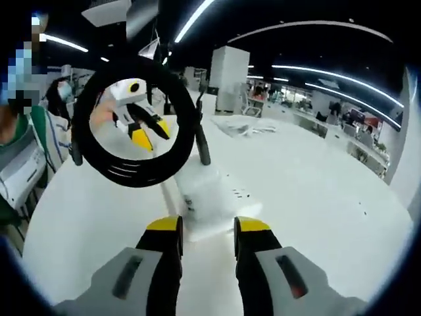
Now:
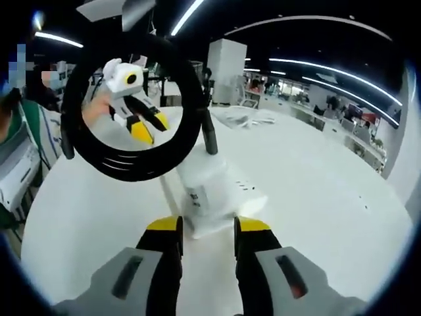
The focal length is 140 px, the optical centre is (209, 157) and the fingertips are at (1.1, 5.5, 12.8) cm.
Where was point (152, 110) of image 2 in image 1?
[154, 118]
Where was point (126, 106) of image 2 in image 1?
[129, 114]
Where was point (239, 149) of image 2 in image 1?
[238, 157]
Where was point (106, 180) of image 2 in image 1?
[110, 184]
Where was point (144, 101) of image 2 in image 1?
[147, 109]
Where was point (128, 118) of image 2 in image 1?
[130, 125]
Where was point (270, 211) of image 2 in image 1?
[265, 217]
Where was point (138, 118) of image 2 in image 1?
[139, 126]
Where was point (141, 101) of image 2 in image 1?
[144, 109]
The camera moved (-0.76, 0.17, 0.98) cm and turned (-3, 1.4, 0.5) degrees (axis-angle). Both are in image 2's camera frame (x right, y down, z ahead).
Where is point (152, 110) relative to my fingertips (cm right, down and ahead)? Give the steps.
In image 1: (154, 118)
Lens distortion: small
Without the rotation = (154, 118) rotated by (3, -1.4, -0.5) degrees = (149, 110)
Disparity in x = 149 - 152 = -3 px, too small to triangulate
Depth: about 26.3 cm
Right of the camera: about -12.0 cm
Down from the camera: about -9.8 cm
Offset = (right, down, depth) - fingertips = (-12.0, -9.8, 26.3) - (1.1, 5.5, 12.8) = (-13.1, -15.3, 13.5) cm
Would closing now pinch that exact spot? no
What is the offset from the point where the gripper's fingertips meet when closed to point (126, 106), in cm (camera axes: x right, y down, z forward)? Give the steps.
In image 1: (129, 114)
Lens distortion: too large to triangulate
Depth: about 22.4 cm
Right of the camera: about -16.1 cm
Down from the camera: about -9.9 cm
Offset = (right, down, depth) - fingertips = (-16.1, -9.9, 22.4) - (1.1, 5.5, 12.8) = (-17.2, -15.4, 9.6) cm
Would closing now pinch that exact spot? no
